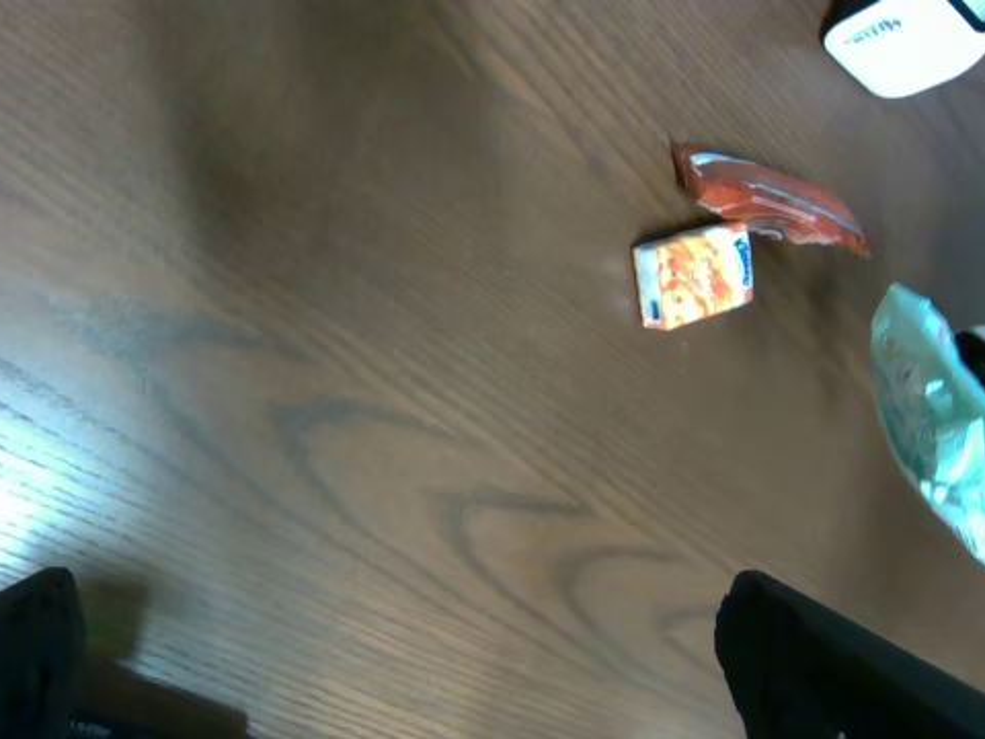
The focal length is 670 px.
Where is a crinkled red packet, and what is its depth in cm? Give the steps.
Pixel: (756, 196)
Edge pixels: (759, 233), (781, 173)
Size in pixels = √((781 - 759)² + (233 - 173)²) = 64 px
True size ≈ 4.5 cm
Depth = focal length × true size / size in pixels = 670 × 4.5 / 64 = 47.1 cm
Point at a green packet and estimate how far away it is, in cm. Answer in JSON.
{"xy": [957, 444], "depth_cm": 27.5}
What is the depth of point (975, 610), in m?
0.612
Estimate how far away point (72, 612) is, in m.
0.095
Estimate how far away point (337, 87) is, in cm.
34.2
